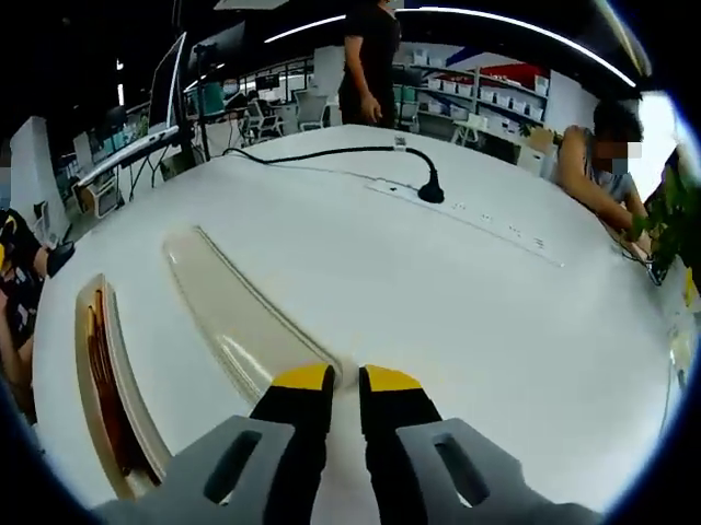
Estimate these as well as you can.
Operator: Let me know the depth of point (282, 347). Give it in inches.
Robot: About 5.3 in.
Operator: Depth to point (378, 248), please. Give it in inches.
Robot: About 8.2 in.
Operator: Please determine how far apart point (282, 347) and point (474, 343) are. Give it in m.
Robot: About 0.128 m.
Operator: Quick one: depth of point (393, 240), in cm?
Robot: About 22.0 cm.
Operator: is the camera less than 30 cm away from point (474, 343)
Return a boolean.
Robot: True
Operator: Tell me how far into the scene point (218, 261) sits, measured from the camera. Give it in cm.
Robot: About 19.2 cm.
